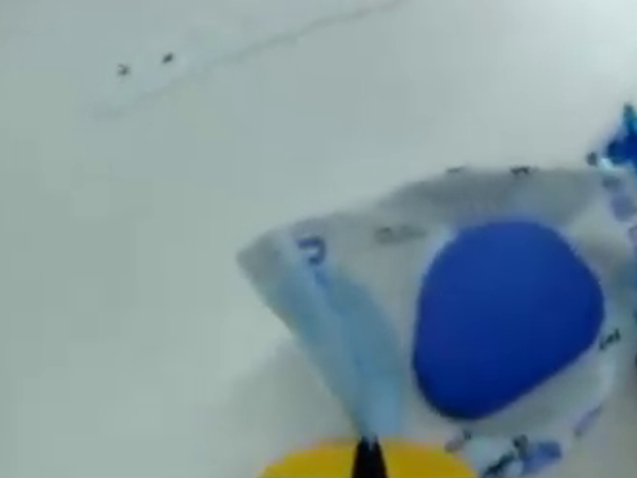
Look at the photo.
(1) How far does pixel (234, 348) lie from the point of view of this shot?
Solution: Around 182 mm.
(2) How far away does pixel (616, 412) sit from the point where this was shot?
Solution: I'd estimate 184 mm.
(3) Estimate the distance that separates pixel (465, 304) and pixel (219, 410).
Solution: That's roughly 117 mm.
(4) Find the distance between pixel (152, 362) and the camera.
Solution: Pixel (152, 362) sits about 175 mm away.
